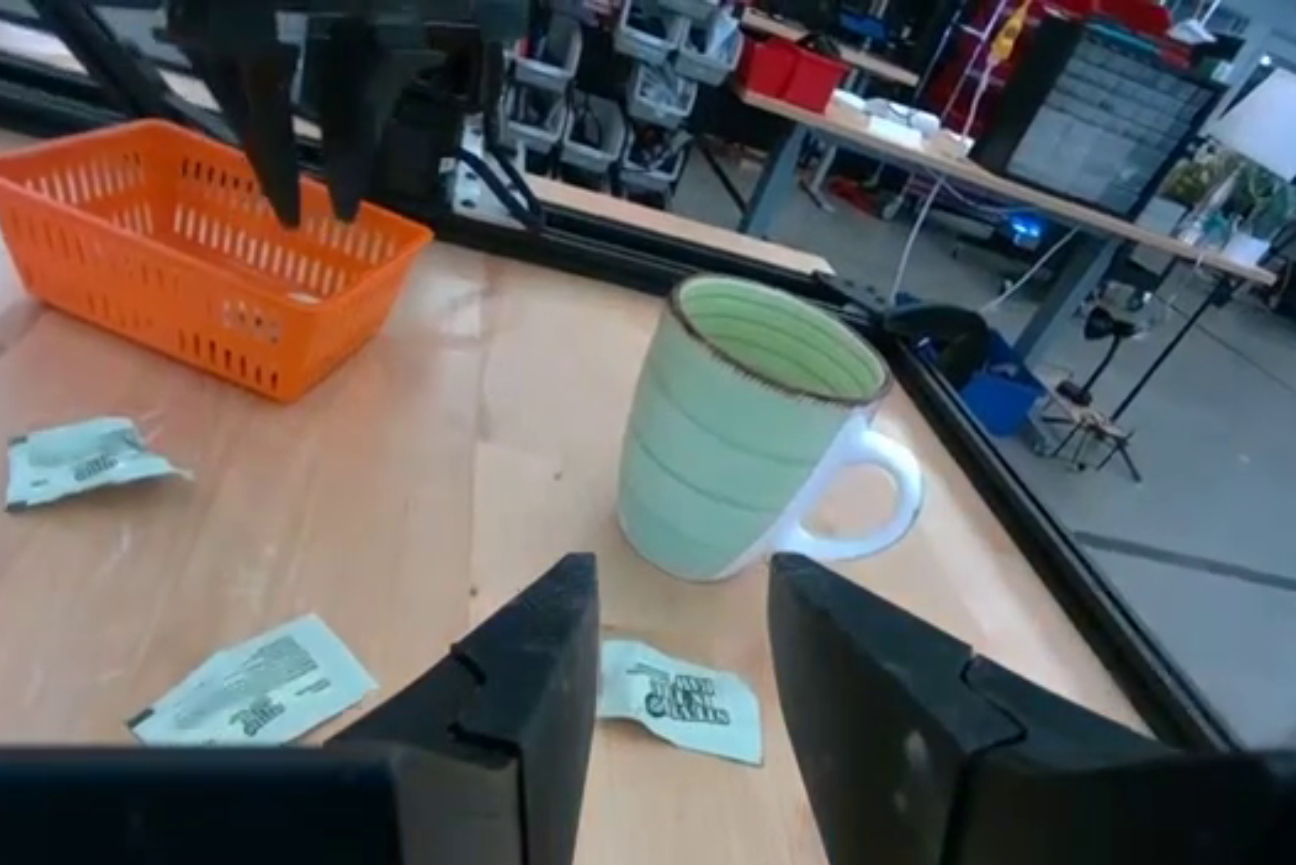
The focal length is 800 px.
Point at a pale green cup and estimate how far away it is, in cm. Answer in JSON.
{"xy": [765, 383], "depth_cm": 26.2}
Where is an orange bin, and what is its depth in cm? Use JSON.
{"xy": [151, 247], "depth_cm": 30.2}
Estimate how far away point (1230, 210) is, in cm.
223.0
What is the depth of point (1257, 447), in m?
3.38
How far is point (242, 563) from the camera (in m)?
0.27
